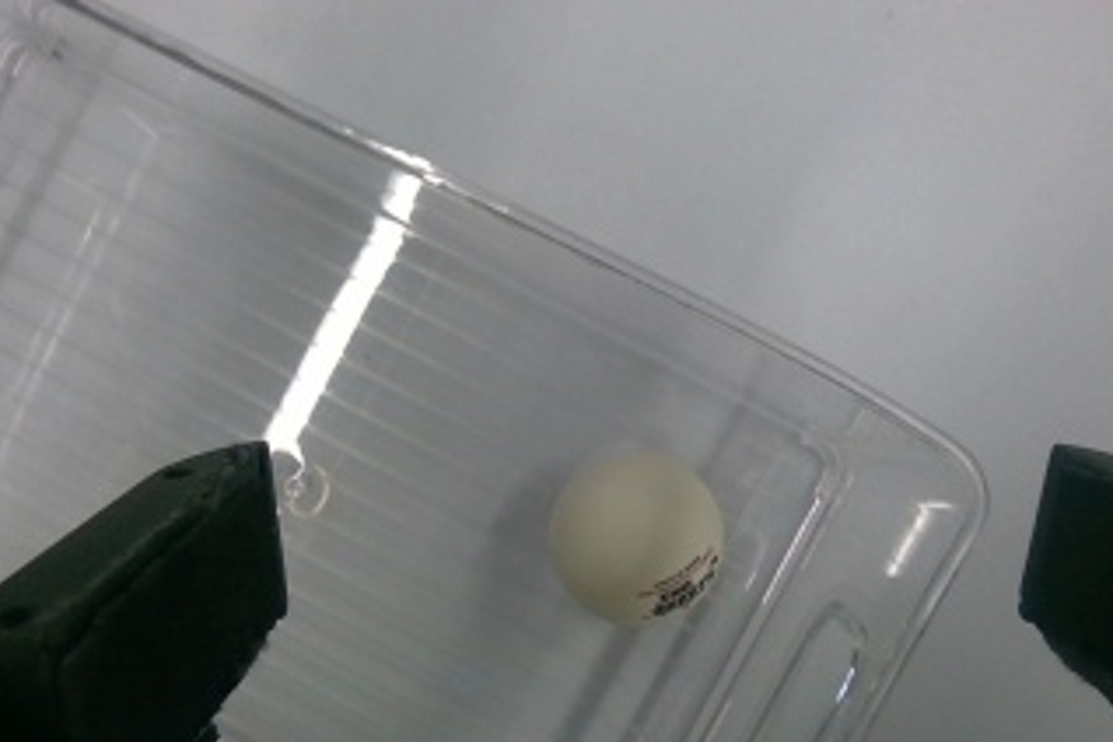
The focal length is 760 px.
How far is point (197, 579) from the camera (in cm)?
7.1
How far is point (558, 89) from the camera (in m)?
0.205
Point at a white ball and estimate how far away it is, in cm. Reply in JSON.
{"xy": [635, 533], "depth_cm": 19.7}
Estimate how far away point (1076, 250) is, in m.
0.200
